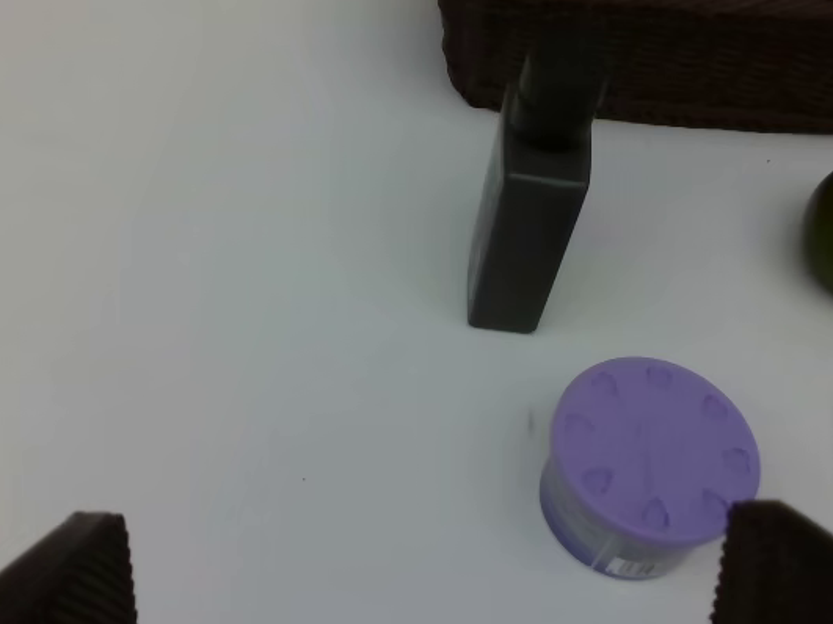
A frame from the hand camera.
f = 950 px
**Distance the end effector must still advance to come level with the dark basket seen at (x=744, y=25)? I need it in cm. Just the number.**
37

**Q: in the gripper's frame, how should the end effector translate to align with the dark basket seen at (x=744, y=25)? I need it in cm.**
right by 16; up by 2

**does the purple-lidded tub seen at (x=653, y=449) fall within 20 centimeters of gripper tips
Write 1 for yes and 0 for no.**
0

